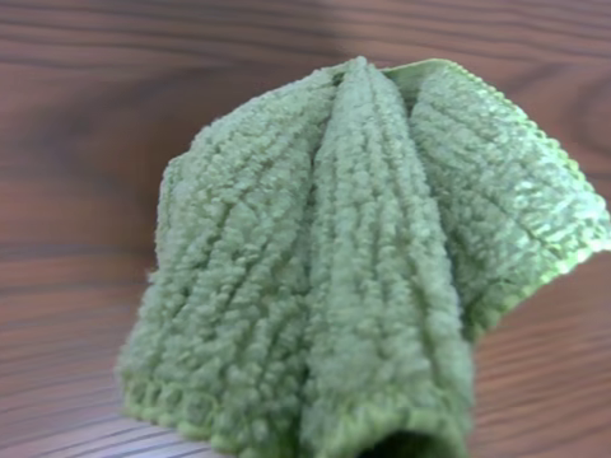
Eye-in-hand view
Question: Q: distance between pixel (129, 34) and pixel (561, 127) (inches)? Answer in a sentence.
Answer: The distance is about 10 in.

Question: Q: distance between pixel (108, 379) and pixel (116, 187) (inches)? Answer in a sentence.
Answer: The distance is about 3 in.

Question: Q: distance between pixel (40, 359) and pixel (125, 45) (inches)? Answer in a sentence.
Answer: The distance is about 5 in.

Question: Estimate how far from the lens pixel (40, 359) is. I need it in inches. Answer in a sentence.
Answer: Its depth is about 7 in.

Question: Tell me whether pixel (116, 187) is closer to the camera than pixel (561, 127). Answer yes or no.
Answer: yes

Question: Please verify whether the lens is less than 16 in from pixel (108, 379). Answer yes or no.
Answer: yes

